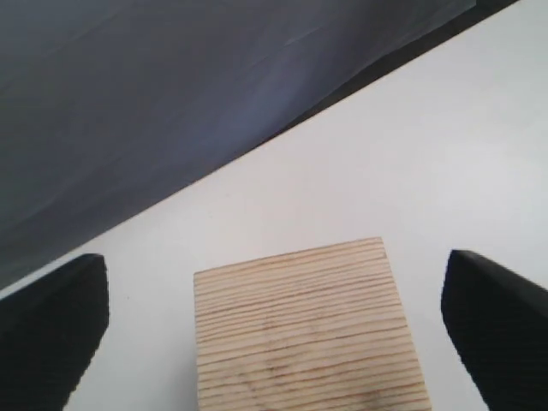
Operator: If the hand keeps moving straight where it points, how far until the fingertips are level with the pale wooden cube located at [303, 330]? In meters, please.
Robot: 0.029m more.
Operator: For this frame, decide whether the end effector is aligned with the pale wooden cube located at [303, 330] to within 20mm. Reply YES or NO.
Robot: NO
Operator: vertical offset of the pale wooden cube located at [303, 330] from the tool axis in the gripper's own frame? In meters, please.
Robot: Move 0.034m down.
